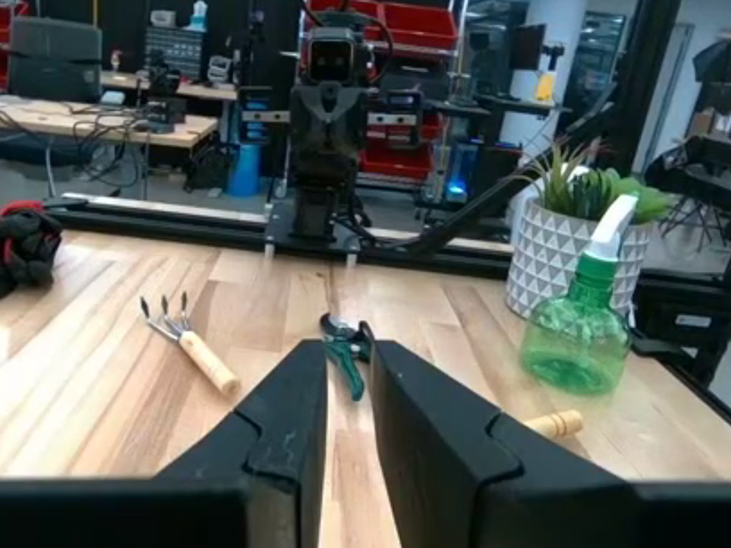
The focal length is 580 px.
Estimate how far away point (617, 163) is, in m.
0.704
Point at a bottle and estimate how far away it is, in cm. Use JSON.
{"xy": [574, 346], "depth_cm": 48.9}
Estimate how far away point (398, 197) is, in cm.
489.3
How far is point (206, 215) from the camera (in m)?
0.847
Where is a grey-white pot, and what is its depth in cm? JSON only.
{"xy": [554, 235], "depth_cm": 60.7}
